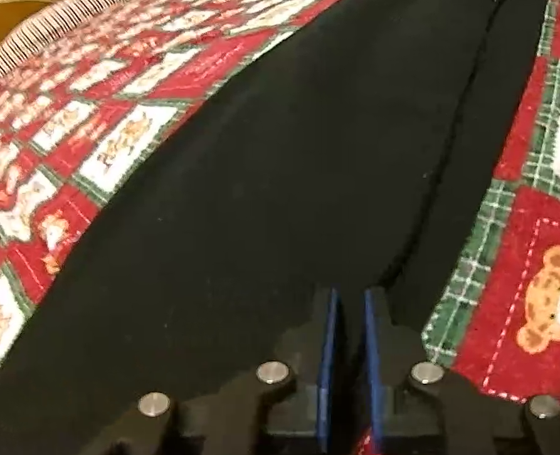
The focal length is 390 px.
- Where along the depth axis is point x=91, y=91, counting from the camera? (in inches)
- ~15.1 in.
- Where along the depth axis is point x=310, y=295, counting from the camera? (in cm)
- ~13.0 cm.
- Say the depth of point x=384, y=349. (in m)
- ~0.088 m.
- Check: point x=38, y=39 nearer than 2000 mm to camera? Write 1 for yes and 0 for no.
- 1
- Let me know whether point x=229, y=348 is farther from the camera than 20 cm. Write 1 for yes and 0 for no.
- 0
